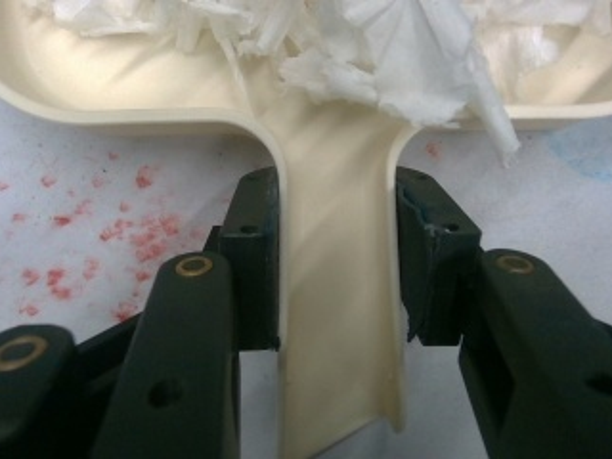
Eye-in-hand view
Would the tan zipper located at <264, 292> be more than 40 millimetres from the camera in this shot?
No tan zipper in view, so I can't say.
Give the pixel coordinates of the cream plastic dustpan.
<341, 316>
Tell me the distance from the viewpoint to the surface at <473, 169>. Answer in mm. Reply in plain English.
I'd estimate 109 millimetres.
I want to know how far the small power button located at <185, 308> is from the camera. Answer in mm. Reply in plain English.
There isn't a small power button in this view.
